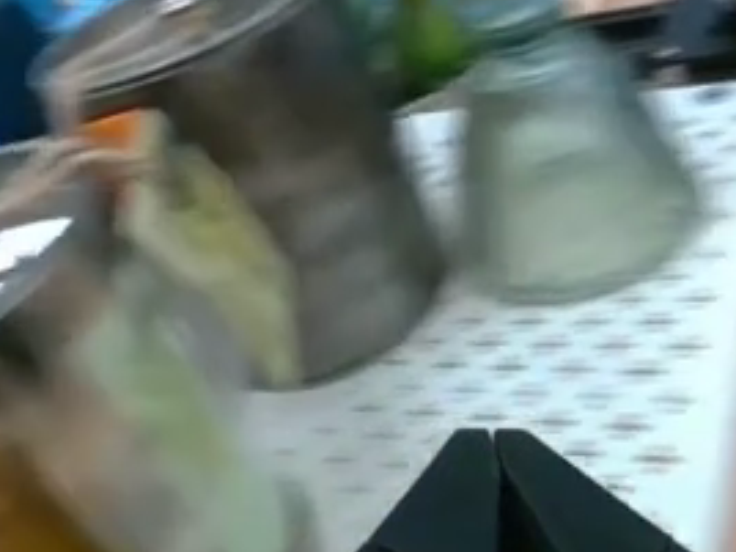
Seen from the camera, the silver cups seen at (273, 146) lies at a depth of 20.1 cm.
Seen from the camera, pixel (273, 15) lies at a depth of 19.3 cm.
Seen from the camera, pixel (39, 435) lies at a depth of 13.6 cm.
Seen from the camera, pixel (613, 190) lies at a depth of 21.8 cm.
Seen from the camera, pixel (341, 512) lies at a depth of 19.6 cm.
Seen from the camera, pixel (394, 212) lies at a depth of 22.7 cm.
